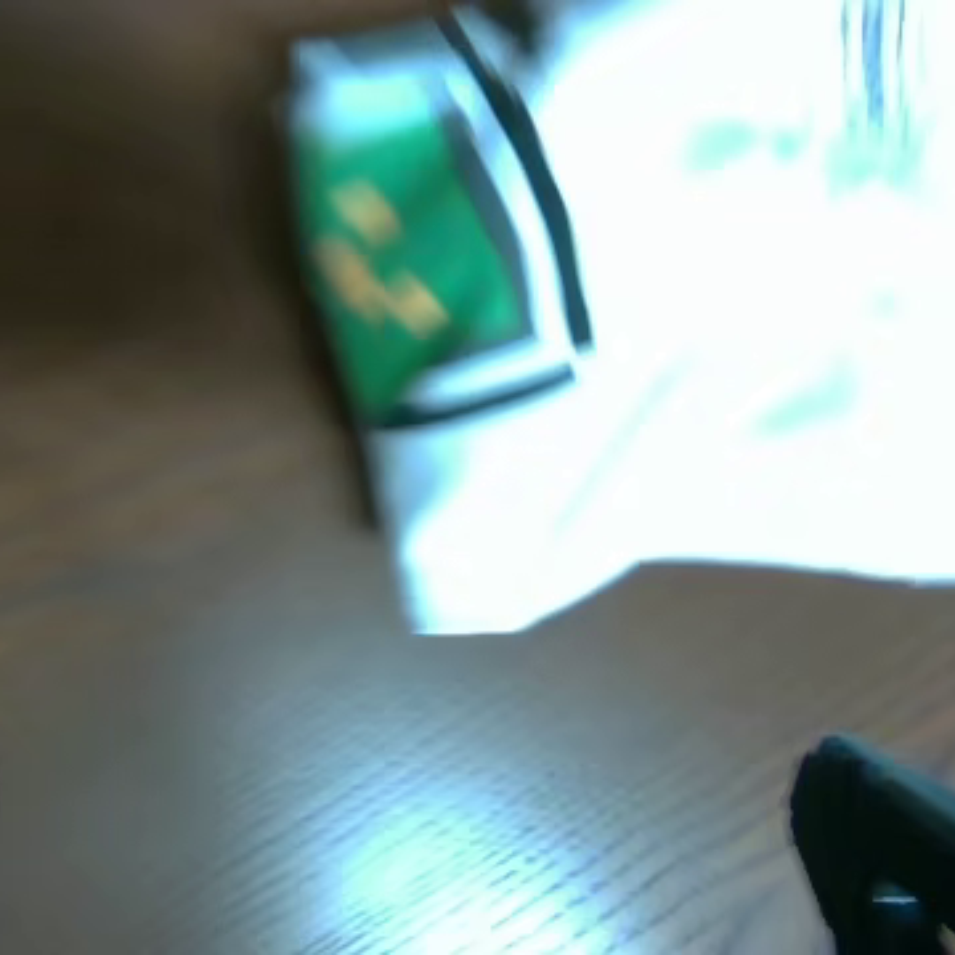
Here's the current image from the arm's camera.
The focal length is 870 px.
Prompt: How far forward is the cloth at (836, 348), measured from the fingertips along where the gripper points, in mm? Roughly is fine. Don't use digits.
Response: one hundred eighty-eight millimetres

